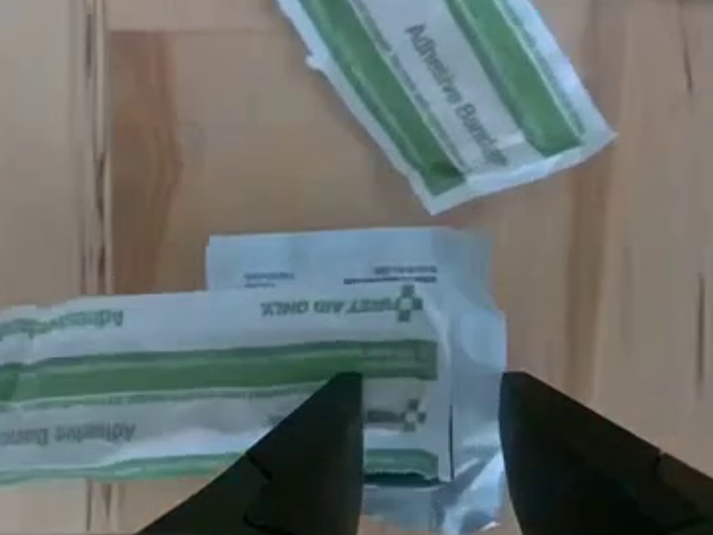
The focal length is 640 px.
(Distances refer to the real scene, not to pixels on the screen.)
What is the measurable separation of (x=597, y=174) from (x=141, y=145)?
0.079 metres

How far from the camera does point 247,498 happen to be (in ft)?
0.210

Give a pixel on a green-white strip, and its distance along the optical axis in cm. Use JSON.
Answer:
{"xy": [190, 380], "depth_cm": 11.3}

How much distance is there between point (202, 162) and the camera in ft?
0.375

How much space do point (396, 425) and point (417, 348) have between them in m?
0.014

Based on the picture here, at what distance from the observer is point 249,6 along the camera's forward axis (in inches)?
4.30

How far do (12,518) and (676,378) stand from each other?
13.1 cm

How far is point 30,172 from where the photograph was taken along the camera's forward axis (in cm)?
12.1

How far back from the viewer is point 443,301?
0.104 m

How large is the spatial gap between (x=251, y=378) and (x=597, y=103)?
0.073 metres

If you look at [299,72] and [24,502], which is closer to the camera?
[299,72]

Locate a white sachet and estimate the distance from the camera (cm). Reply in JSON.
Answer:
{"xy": [326, 261], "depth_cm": 10.9}

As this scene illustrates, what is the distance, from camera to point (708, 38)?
97mm

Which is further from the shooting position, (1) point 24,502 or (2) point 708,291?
(1) point 24,502

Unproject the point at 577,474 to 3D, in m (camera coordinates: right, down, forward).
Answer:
(0.026, 0.024, 0.072)

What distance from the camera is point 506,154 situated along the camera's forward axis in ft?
0.337

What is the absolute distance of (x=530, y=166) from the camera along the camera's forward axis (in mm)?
102

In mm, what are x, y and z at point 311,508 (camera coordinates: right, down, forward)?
(-4, 24, 64)
